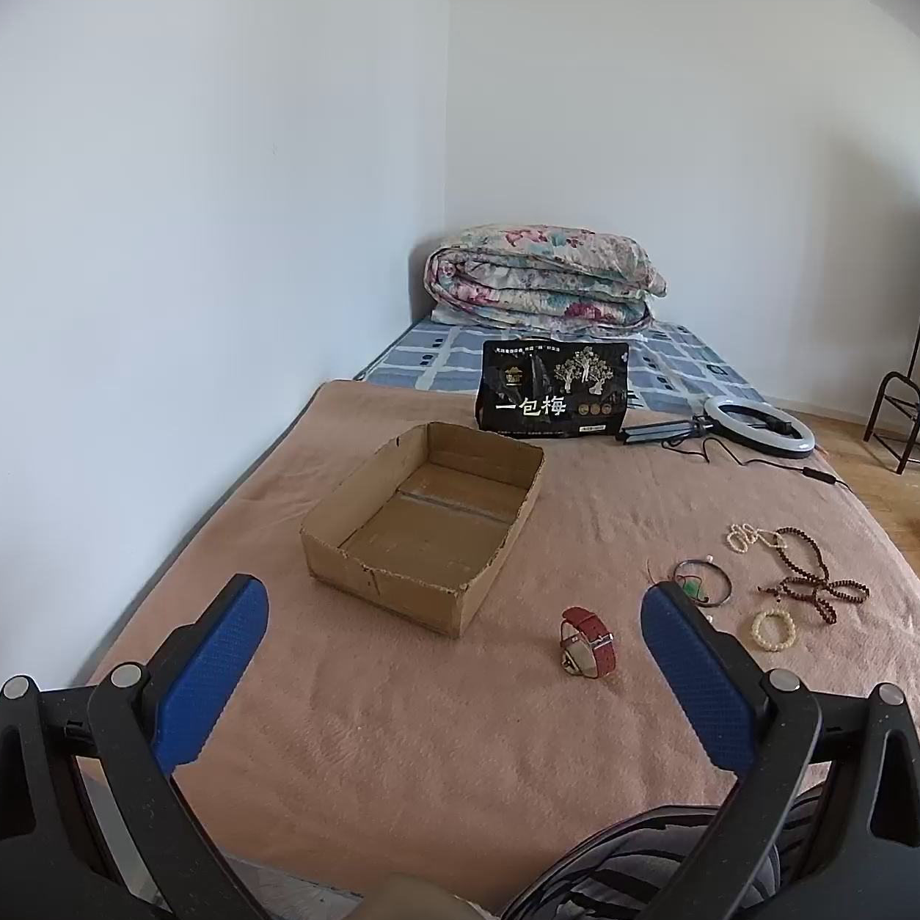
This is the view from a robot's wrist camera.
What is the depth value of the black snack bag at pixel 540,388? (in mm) Roughly 670 mm from the viewpoint.
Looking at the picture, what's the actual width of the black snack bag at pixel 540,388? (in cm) My estimate is 14.8 cm.
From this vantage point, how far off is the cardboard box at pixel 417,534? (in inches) 18.9 in.
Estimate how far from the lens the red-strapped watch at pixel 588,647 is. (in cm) Looks like 31.1 cm.
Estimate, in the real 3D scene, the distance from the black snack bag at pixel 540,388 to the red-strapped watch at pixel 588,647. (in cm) Estimated: 43.6 cm.
